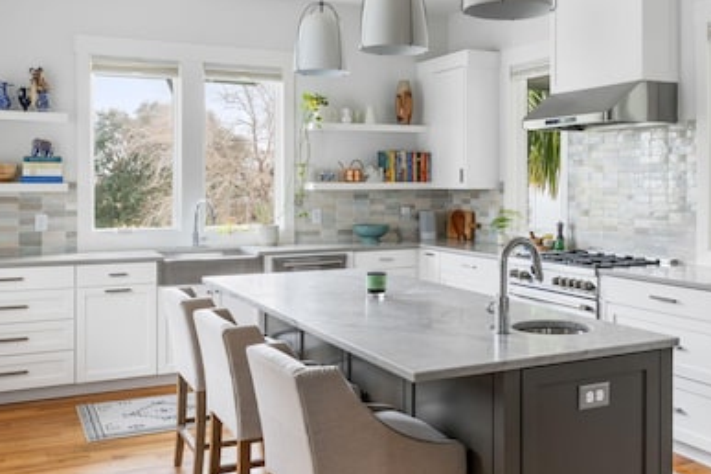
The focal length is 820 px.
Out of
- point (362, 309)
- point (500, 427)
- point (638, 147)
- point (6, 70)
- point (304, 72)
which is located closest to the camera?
point (500, 427)

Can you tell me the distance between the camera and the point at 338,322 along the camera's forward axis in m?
2.86

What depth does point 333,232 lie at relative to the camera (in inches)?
258

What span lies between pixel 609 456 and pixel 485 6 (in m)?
1.41

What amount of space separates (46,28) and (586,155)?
144 inches

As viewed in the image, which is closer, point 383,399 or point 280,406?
point 280,406

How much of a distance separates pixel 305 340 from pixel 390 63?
3609 millimetres

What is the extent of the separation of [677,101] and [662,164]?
0.38 meters

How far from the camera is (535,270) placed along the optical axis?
2547 mm

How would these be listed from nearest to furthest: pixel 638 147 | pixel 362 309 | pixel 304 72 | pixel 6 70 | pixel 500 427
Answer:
pixel 500 427, pixel 362 309, pixel 304 72, pixel 638 147, pixel 6 70

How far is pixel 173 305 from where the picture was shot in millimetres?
3676

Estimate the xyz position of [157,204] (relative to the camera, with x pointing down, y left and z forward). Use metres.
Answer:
(-0.24, 1.41, 6.07)

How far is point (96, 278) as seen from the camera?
5.34 metres

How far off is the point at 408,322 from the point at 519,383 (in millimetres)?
651

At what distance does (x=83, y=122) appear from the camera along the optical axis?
18.9 feet

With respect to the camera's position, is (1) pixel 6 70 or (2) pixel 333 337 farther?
(1) pixel 6 70

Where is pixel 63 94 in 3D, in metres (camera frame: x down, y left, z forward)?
(-0.96, 1.95, 5.72)

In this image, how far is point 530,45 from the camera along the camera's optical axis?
574cm

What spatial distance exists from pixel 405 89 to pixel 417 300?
11.7ft

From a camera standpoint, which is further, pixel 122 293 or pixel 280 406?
pixel 122 293

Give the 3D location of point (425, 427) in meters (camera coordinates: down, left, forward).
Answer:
(0.57, -0.21, 2.51)

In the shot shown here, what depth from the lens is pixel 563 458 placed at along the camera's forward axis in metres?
2.32

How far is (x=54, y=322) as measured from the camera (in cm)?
527
